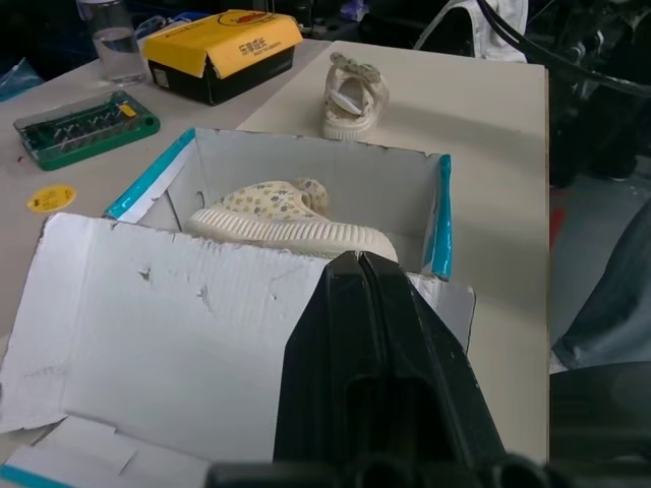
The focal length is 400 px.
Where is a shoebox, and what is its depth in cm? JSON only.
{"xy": [209, 60], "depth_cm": 52.0}
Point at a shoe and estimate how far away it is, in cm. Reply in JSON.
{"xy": [270, 214], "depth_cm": 28.2}
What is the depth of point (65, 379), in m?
0.23
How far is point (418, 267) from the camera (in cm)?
33.0
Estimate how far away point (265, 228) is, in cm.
26.8
